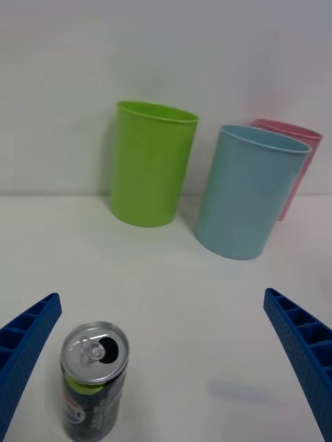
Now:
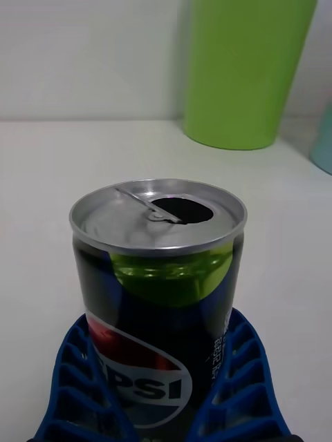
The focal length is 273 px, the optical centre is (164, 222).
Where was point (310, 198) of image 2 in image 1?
[190, 267]
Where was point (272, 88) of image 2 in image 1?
[168, 191]
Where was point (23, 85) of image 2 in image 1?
out of view
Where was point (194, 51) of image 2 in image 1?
[117, 162]
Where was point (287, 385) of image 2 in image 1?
[163, 379]
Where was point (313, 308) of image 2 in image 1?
[181, 339]
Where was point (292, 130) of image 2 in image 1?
[186, 207]
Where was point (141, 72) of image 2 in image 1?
[77, 163]
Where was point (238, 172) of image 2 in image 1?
[147, 247]
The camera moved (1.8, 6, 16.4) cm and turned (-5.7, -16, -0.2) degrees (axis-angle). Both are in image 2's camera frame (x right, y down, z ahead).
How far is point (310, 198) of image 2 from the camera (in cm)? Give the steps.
Match in image 1: (190, 267)
Lens distortion: small
Without the rotation = (190, 267) rotated by (5.7, 16, 0.2) degrees = (270, 242)
Parallax in y = 242 - 198 = 44 px
Pixels from centre = 242 - 222 = 20 px
Depth = (focal length · move down - pixels from centre · move ahead) / parallax = (273 · 6 - 20 · 16.4) / 44 = (1638 - 328) / 44 = 1310 / 44 = 29.8 cm
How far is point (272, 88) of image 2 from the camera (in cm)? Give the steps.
Match in image 1: (168, 191)
Lens distortion: small
Without the rotation = (168, 191) rotated by (5.7, 16, 0.2) degrees = (248, 161)
Parallax in y = 161 - 88 = 73 px
Pixels from centre = 161 - 222 = -61 px
Depth = (focal length · move down - pixels from centre · move ahead) / parallax = (273 · 6 - (-61) · 16.4) / 73 = (1638 - (-1000.4)) / 73 = 2638.4 / 73 = 36.1 cm
